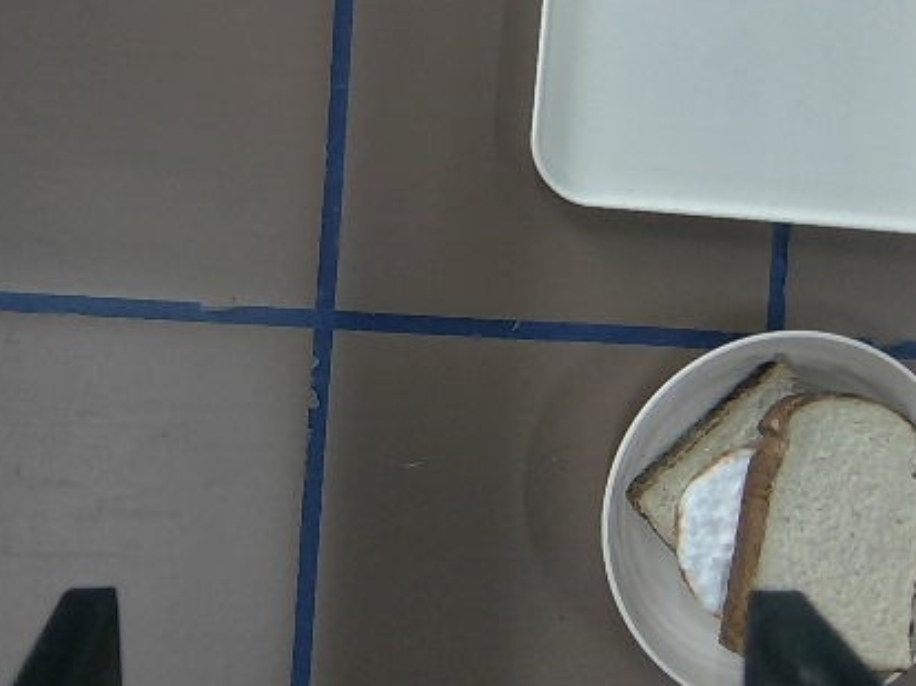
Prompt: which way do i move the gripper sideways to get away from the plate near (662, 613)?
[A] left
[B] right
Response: A

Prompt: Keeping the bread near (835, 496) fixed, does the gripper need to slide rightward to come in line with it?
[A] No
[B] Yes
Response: B

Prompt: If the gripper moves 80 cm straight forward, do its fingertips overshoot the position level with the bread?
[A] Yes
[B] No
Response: A

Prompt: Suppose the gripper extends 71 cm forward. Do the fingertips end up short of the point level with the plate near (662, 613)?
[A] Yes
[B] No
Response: B

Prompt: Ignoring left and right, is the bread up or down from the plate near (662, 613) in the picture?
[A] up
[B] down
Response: A

